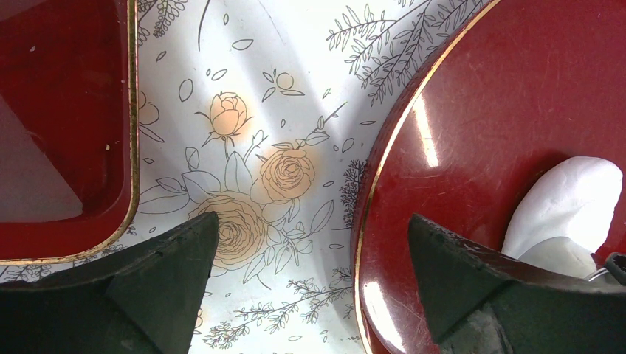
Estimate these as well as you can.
Input: If this picture were projected onto a screen, which side would the red plate at column 511, row 106 be on for the audience in front: left or right?
Output: right
Input: If this image were projected onto a see-through screen, is the red plate at column 511, row 106 on the left or right for viewers on the projector's side?
Output: right
Input: If the robot shifts sideways to the camera's right, does it go toward or away from the red tray at column 68, row 55?
Output: away from
Input: If the camera pans left, will the red tray at column 68, row 55 drift toward the middle of the frame?
Output: yes
